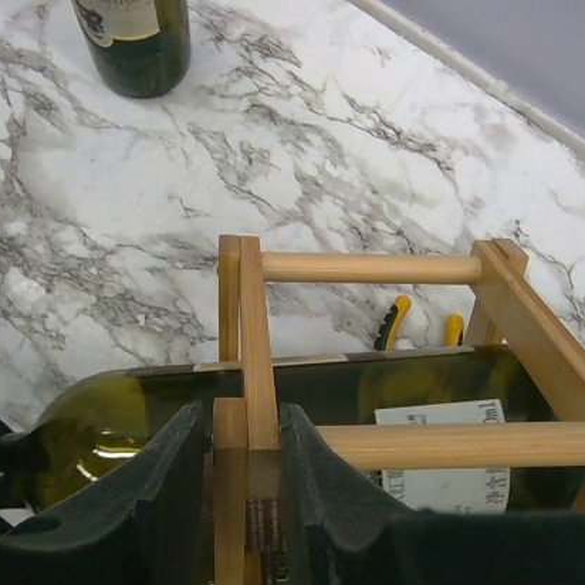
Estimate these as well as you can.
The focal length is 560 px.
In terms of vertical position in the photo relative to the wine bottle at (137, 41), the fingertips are further down.
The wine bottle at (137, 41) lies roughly 306 mm from the fingertips.
